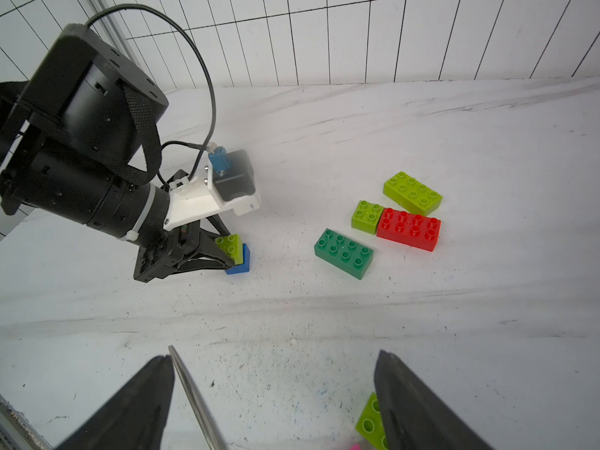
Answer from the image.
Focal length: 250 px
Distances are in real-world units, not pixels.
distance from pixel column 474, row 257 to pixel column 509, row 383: 5 inches
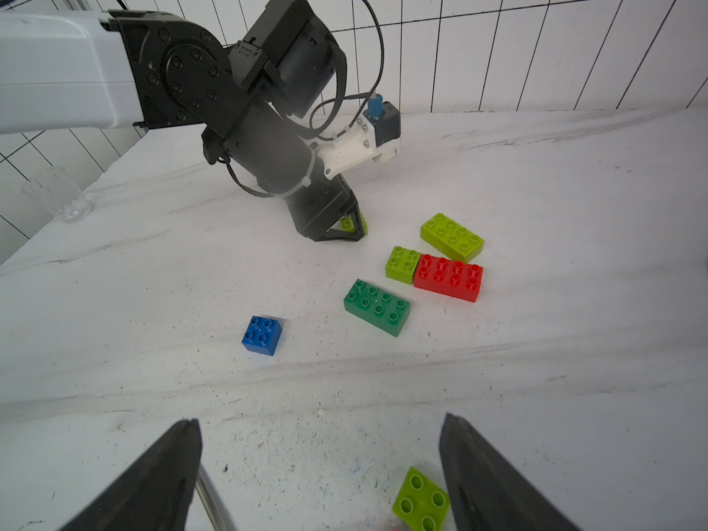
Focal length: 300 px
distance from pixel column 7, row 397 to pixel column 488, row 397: 21 inches
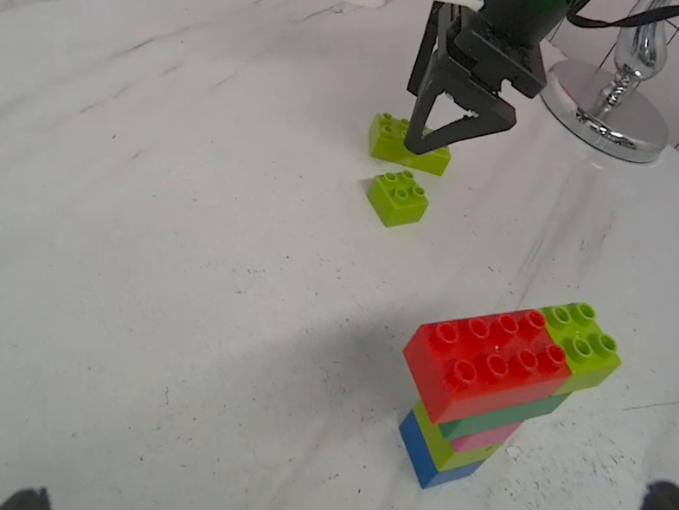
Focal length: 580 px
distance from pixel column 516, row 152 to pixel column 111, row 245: 14 inches
